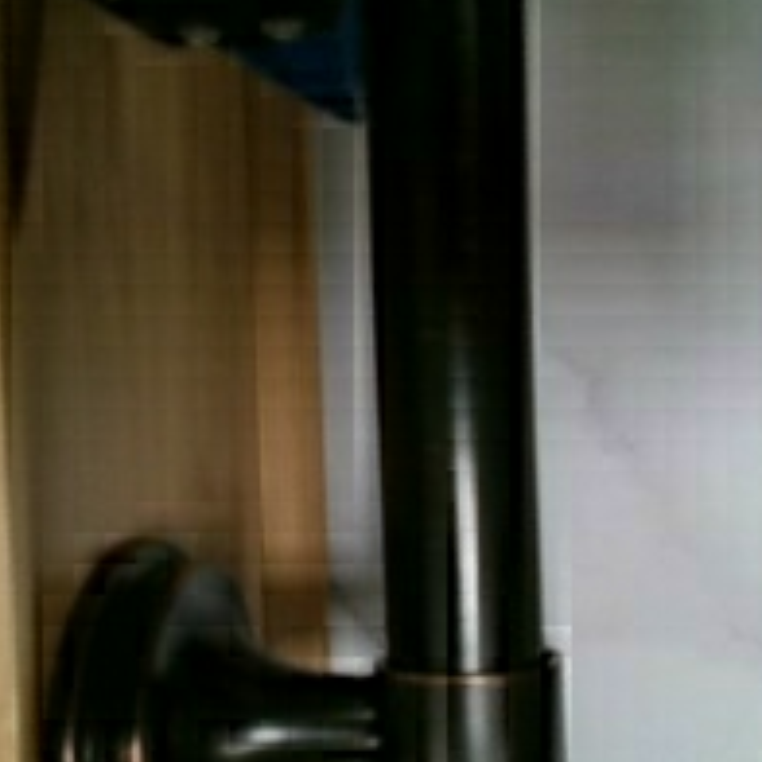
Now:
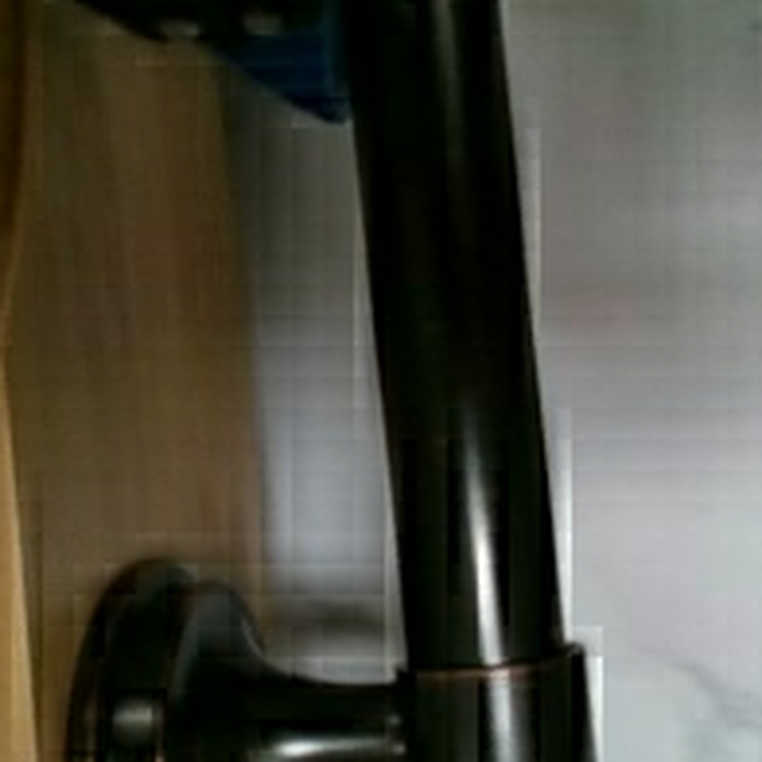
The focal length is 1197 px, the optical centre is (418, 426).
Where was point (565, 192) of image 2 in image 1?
[686, 176]
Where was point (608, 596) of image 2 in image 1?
[709, 584]
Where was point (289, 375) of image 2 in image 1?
hidden
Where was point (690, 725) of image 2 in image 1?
out of view
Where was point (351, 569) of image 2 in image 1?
hidden
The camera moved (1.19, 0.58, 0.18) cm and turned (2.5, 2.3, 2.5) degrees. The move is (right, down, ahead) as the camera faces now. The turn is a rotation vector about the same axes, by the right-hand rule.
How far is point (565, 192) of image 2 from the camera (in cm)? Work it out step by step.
Same point in image 1: (686, 176)
Lens distortion: small
With the camera's turn undone = (686, 176) rotated by (-2.5, -2.3, -2.5) degrees = (624, 222)
Parallax in x = 624 - 565 = 59 px
Pixels from centre = 624 - 418 = 206 px
Depth = (focal length * move right - pixels from centre * move ahead) / parallax = (1197 * 1.19 - 206 * 0.18) / 59 = (1424.43 - 37.08) / 59 = 1387.35 / 59 = 23.5 cm
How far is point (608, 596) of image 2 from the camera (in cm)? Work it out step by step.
Same point in image 1: (709, 584)
Lens distortion: small
With the camera's turn undone = (709, 584) rotated by (-2.5, -2.3, -2.5) degrees = (668, 624)
Parallax in x = 668 - 608 = 60 px
Pixels from centre = 668 - 418 = 250 px
Depth = (focal length * move right - pixels from centre * move ahead) / parallax = (1197 * 1.19 - 250 * 0.18) / 60 = (1424.43 - 45) / 60 = 1379.43 / 60 = 23.0 cm
